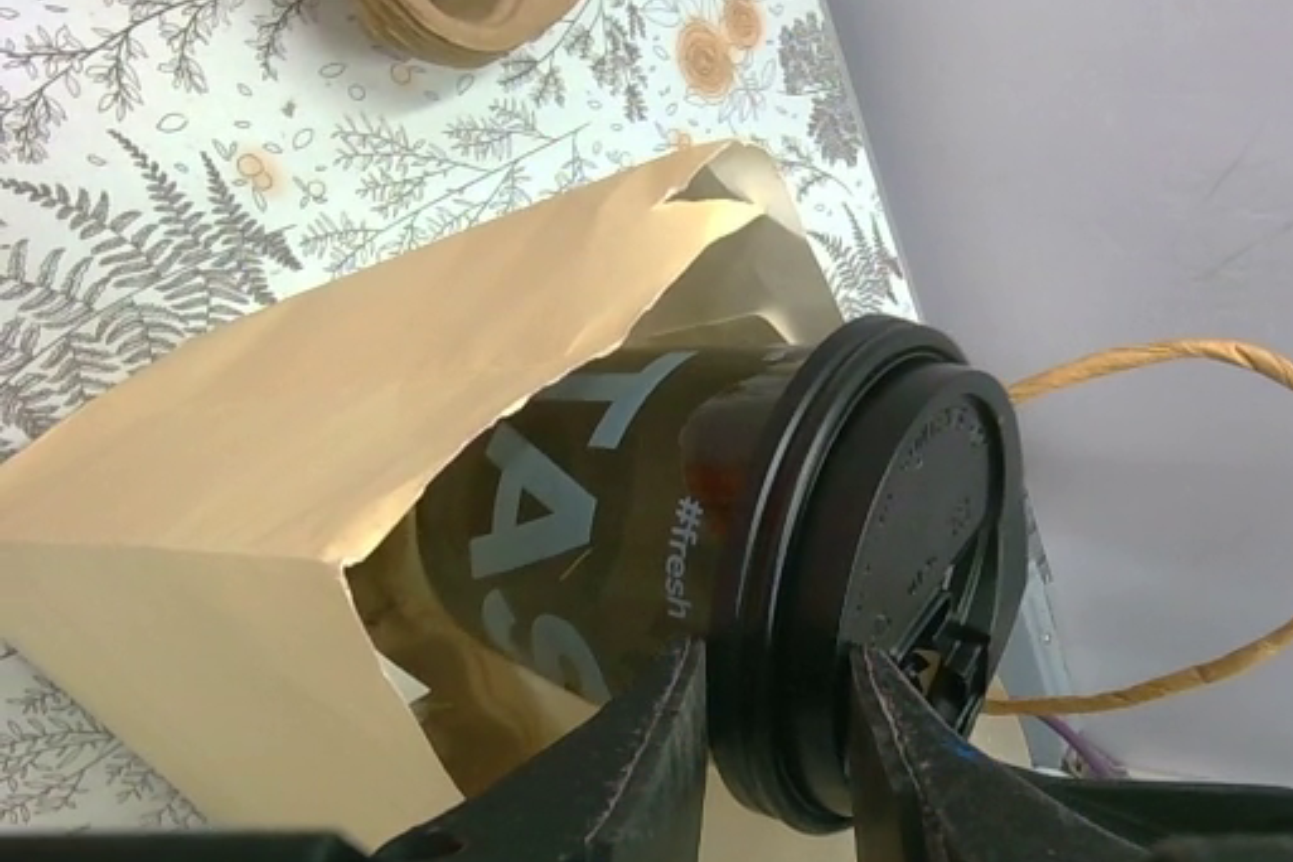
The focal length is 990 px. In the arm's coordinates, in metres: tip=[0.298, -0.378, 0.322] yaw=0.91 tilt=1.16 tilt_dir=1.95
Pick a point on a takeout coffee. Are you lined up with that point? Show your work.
Takeout coffee: at (661, 517)
Spot straight below the gripper: (605, 649)
Error right in the picture ≈ -0.007 m (as if seen from straight overhead; perspective puts the point's pixel right of the landing spot)
Error up in the picture ≈ 0.021 m
Picture right, in the arm's axes = (cos(yaw), sin(yaw)) = (cos(0.91), sin(0.91)) = (0.614, 0.790)
Picture up, in the arm's axes = (-sin(yaw), cos(yaw)) = (-0.790, 0.614)
Move = error right × picture right + error up × picture up = -0.007 × (0.614, 0.790) + 0.021 × (-0.790, 0.614) = (-0.021, 0.007) m
New position = tip + move = (0.298, -0.378) + (-0.021, 0.007) = (0.277, -0.371) m
Distance to move = √((-0.021)² + 0.007²) = 0.022 m
Lined up (within 0.02 m)? 0.022 ≥ 0.02, so no
